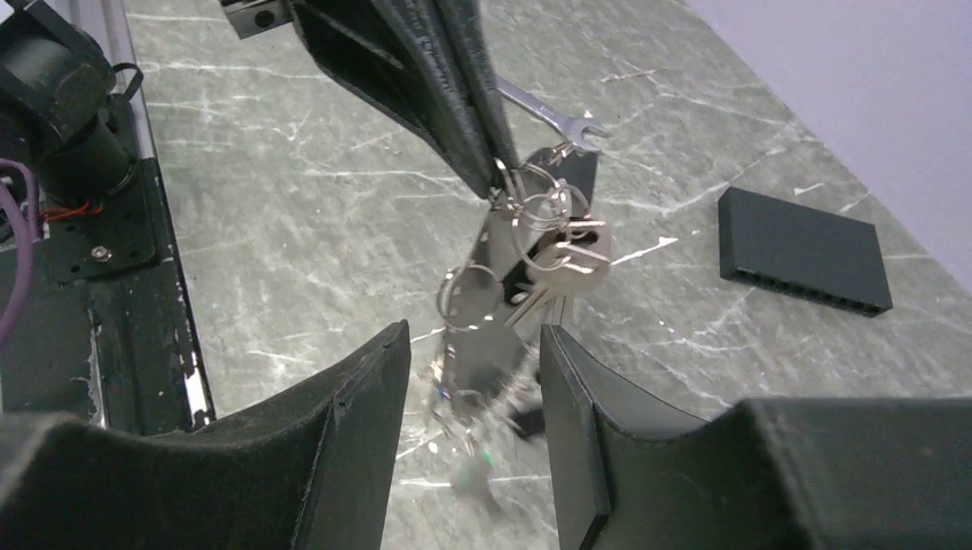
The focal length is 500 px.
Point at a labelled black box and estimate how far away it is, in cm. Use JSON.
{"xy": [798, 251], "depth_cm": 48.2}
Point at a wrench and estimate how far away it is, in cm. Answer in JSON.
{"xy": [572, 126], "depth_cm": 54.8}
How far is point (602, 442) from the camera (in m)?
0.07
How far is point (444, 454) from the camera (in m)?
0.36
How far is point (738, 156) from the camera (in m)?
0.57
